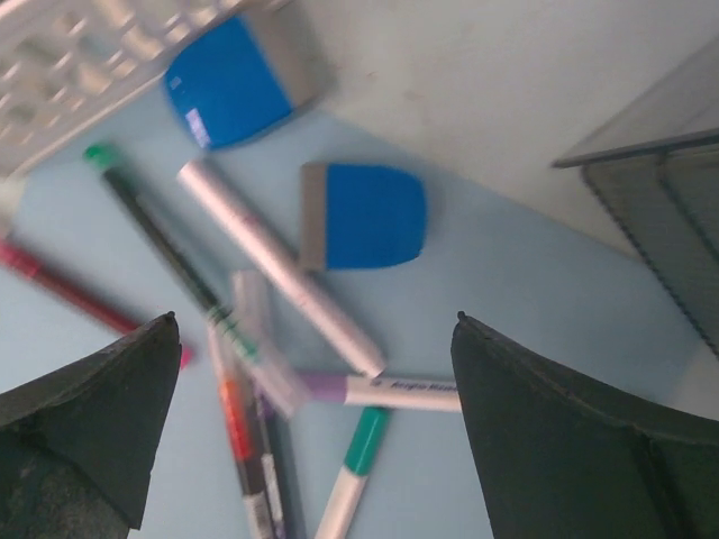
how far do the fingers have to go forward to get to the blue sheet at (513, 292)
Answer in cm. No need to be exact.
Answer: roughly 5 centimeters
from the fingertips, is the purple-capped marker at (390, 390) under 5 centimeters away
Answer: no
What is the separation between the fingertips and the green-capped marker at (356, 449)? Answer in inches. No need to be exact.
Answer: roughly 4 inches
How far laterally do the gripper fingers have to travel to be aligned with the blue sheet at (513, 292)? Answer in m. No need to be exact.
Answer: 0.09 meters right
